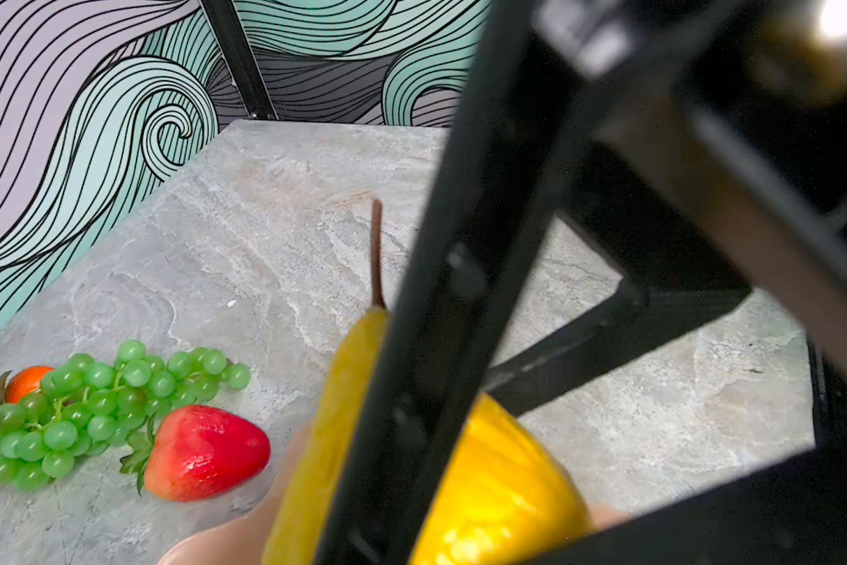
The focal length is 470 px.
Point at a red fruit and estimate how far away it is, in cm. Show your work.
Pixel: (210, 449)
Endpoints: (155, 442), (255, 474)
Apparent span = √((255 − 155)² + (474 − 442)²) = 105 px
True span ≈ 6.5 cm
Distance = focal length × true span ÷ apparent span = 470 × 6.5 ÷ 105 = 29.1 cm
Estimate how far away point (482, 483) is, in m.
0.06
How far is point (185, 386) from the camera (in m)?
0.37
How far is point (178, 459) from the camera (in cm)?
29.3
